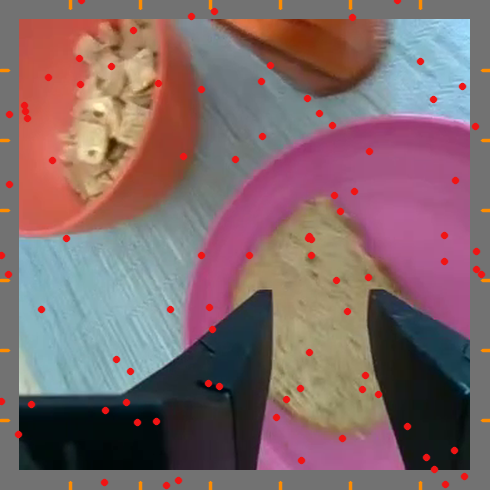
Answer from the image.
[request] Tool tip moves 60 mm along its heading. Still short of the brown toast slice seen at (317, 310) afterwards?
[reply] yep
